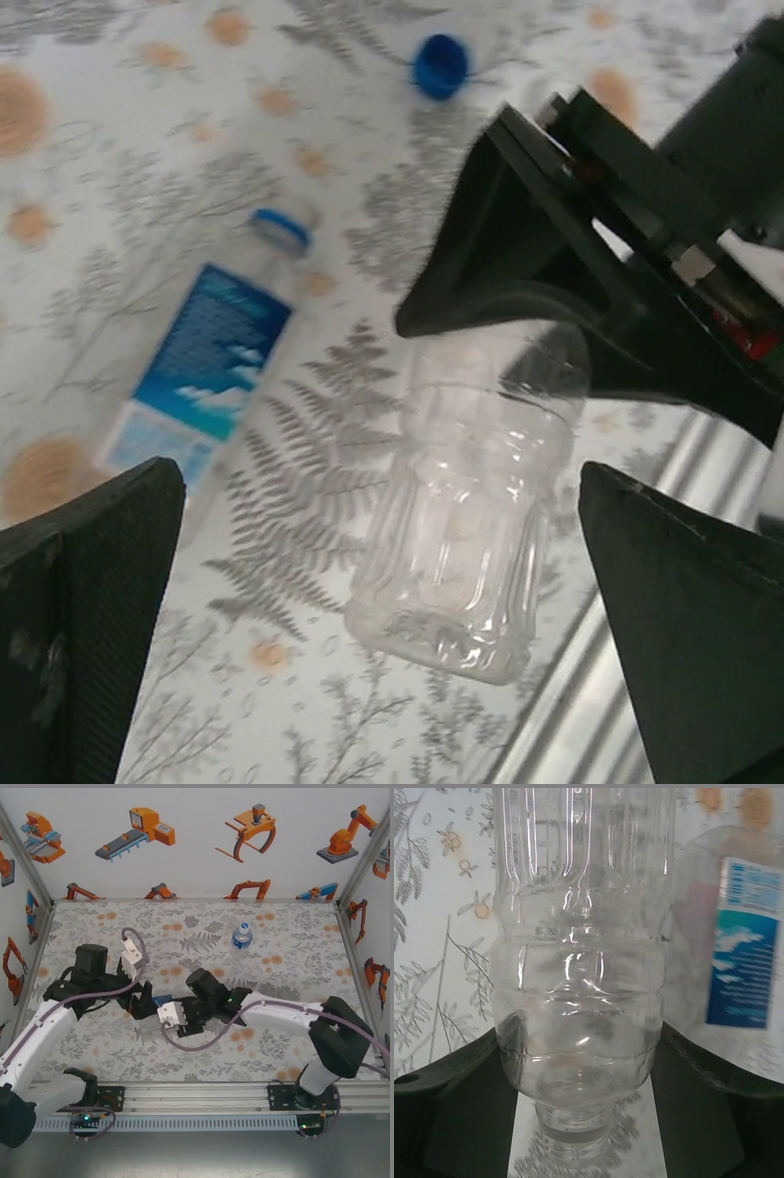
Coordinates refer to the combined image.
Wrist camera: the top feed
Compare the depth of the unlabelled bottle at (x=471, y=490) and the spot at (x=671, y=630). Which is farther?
The unlabelled bottle at (x=471, y=490) is farther.

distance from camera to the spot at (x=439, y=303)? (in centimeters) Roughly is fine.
Roughly 22 cm.

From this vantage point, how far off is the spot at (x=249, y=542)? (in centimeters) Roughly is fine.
30 cm or so.

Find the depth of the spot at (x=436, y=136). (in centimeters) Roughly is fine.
That's 35 cm.

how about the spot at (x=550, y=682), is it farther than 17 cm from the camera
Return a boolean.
true

